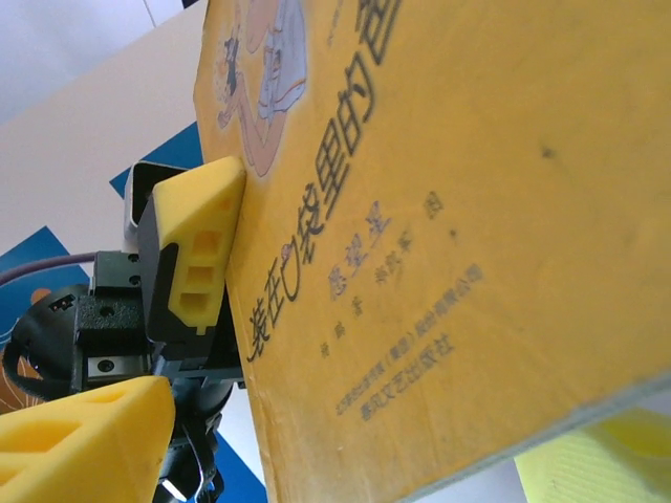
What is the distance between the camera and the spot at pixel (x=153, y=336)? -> 14.7 cm.
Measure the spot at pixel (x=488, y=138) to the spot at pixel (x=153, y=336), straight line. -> 13.5 cm.
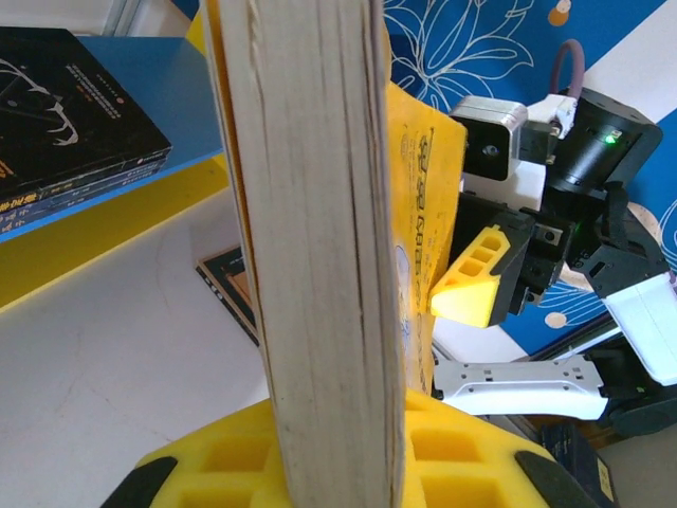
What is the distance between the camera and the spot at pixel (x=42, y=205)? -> 31.0 cm.
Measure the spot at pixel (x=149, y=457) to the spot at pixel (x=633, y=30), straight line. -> 73.1 cm.
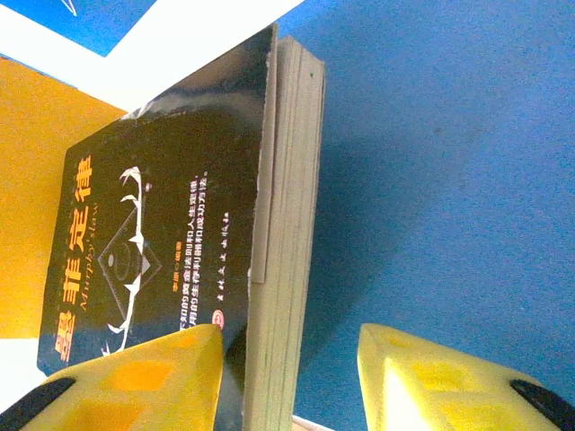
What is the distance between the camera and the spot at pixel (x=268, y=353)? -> 9.4 cm.
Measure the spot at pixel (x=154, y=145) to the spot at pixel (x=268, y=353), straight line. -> 9.9 cm.
